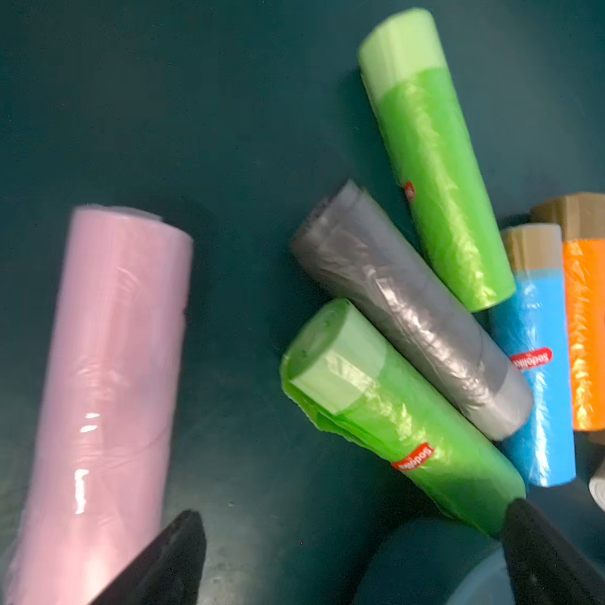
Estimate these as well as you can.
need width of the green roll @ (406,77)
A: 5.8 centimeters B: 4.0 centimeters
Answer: B
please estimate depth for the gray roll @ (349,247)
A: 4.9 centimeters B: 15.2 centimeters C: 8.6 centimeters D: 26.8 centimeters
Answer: B
